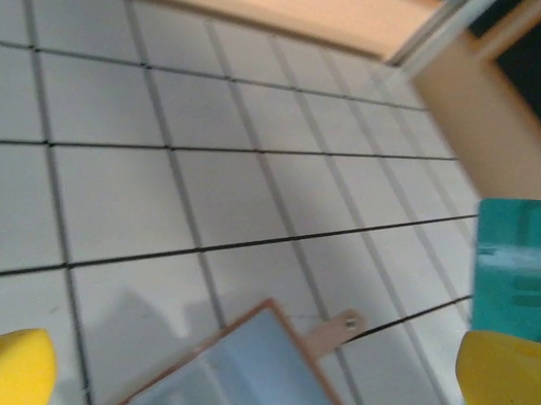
> How far forward, along the gripper's axis, is the teal credit card near <527, 277> from the tips of the jaws?
approximately 0.042 metres
> So if I just push forward from here, do I pass within 0.043 metres of the teal credit card near <527, 277>?
nope
